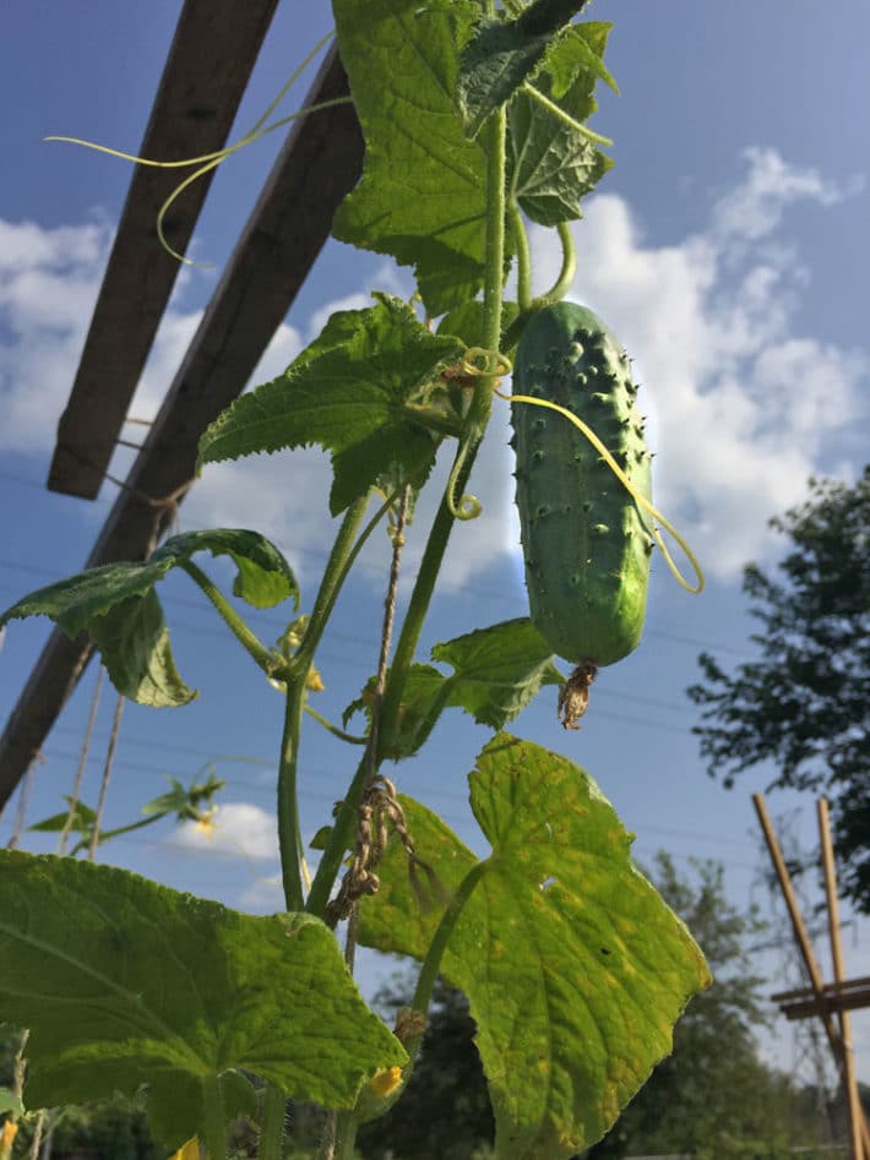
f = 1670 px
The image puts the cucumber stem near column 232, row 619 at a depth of 0.562 m.
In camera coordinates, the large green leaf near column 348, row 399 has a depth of 0.508 m.
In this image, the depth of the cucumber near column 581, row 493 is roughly 0.470 m.
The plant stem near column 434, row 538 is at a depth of 0.513 m.
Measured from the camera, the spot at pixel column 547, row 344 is 0.497 m away.
